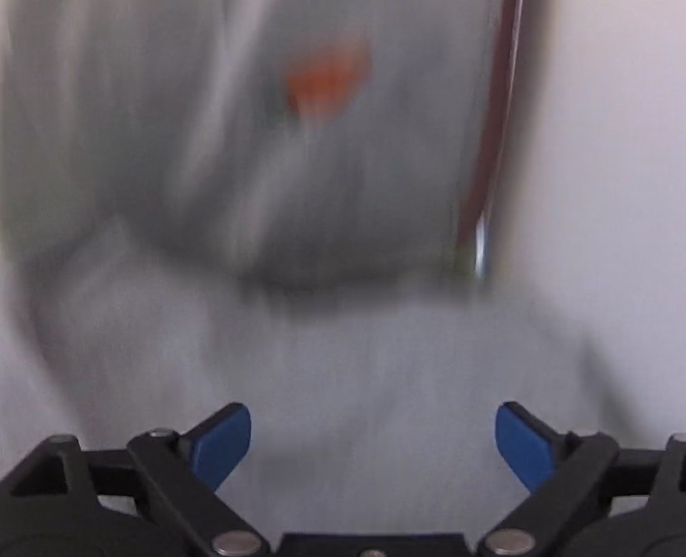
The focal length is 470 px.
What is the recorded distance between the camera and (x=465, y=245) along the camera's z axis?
0.370 m

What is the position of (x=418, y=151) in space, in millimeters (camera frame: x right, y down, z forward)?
(48, -83, 293)

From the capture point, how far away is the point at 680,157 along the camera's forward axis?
160mm

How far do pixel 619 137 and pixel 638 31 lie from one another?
2.27 inches

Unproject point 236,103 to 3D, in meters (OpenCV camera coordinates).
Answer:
(-0.061, -0.098, 0.244)

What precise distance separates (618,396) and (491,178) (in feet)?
0.593

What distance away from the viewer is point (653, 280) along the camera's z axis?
195mm

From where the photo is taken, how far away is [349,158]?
28.2 centimetres

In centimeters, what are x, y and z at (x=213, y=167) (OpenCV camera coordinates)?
(-7.9, -6.7, 27.1)

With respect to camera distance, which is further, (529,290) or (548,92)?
(529,290)

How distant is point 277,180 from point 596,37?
0.668 ft

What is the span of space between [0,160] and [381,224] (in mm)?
268

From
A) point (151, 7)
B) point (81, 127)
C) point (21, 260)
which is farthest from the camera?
point (21, 260)

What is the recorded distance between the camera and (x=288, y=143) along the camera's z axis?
267 millimetres

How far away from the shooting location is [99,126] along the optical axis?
0.780 ft

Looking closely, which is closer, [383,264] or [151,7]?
[151,7]

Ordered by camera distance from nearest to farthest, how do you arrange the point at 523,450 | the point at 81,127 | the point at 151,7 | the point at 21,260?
the point at 523,450 < the point at 151,7 < the point at 81,127 < the point at 21,260

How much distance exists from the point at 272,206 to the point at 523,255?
18.0cm

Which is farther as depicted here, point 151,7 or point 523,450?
point 151,7

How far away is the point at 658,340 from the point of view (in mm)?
196

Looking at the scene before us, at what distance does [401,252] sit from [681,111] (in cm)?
23.1

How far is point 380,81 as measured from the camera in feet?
0.812

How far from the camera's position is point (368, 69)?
24.0 cm
